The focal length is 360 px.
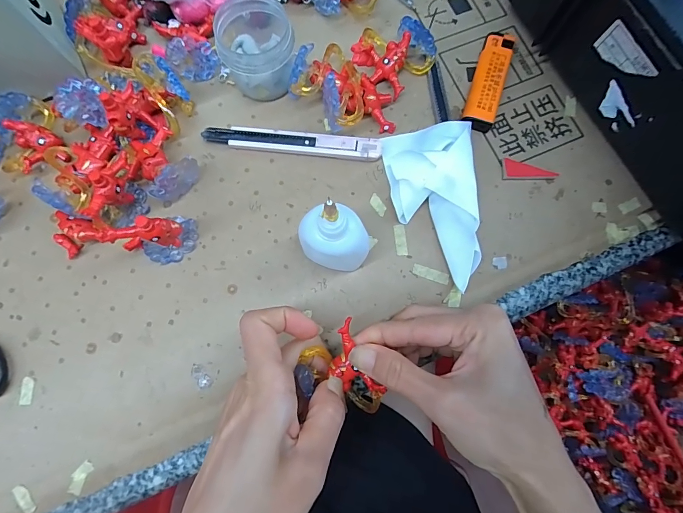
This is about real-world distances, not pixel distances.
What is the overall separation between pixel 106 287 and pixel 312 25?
0.848 feet

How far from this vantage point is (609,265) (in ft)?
0.869

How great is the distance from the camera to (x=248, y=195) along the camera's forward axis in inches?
10.36

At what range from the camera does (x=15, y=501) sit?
8.79 inches

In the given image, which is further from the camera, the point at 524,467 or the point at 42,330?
the point at 42,330

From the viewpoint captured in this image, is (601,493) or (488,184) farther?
(601,493)

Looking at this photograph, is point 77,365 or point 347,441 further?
point 347,441

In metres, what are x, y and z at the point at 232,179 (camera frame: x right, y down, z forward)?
(-0.081, -0.057, 0.266)

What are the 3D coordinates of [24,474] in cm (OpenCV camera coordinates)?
(-20.0, 13.7, 22.7)

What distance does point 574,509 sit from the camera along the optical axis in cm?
16.9

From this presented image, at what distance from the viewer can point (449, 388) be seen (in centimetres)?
17.7

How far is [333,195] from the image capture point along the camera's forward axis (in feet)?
0.866

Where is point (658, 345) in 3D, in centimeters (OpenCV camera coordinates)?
(37.1, 10.4, 41.9)

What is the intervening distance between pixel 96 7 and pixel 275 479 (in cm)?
36.6

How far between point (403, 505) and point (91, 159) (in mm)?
409

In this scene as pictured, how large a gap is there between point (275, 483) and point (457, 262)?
0.167 m

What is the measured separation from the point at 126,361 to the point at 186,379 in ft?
0.141

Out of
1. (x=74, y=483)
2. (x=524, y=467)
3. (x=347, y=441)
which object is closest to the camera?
(x=524, y=467)

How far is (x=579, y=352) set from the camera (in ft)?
1.393

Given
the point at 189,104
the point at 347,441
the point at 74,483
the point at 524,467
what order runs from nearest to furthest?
the point at 524,467 < the point at 74,483 < the point at 189,104 < the point at 347,441

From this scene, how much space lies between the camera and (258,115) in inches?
11.01

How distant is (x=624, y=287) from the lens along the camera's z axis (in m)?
0.407

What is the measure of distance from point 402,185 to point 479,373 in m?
0.130
